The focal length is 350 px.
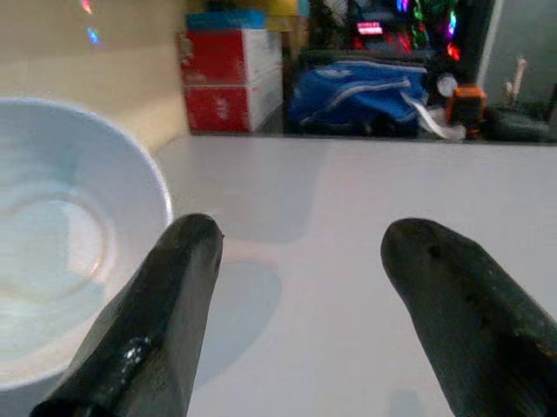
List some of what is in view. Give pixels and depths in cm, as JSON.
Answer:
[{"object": "bowl", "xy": [61, 235], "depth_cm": 24.7}]

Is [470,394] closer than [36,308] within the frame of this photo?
Yes

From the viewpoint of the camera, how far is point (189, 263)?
7.4 centimetres

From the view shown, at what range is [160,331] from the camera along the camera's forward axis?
0.059m

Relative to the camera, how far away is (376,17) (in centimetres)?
111.8

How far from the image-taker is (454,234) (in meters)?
0.084

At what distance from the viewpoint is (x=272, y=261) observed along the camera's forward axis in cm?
34.2

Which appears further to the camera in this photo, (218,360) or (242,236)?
(242,236)

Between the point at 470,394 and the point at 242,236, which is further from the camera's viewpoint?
the point at 242,236

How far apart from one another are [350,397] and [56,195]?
0.776ft

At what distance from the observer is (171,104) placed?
0.733 metres

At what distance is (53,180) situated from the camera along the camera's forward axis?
0.800 feet

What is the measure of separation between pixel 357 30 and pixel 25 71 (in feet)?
3.304

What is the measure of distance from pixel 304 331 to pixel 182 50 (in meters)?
0.671

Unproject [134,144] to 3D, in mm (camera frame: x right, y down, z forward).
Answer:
(-98, -40, 241)

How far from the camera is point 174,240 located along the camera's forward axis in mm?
83

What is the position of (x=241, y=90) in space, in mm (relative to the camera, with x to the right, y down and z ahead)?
(-79, -241, 756)

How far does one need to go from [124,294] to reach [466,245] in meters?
0.072
